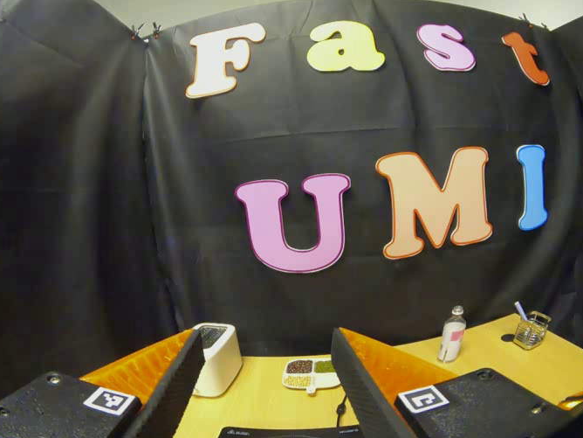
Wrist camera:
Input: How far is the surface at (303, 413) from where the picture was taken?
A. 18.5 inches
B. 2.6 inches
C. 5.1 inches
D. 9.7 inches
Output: A
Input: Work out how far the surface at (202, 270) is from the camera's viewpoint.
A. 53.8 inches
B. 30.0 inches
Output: B
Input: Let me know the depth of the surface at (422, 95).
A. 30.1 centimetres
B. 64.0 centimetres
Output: B
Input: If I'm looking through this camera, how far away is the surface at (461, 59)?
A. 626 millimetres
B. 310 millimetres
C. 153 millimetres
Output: A
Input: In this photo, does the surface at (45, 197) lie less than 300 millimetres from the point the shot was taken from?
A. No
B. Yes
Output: A
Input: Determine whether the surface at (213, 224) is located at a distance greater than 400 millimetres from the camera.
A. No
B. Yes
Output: B
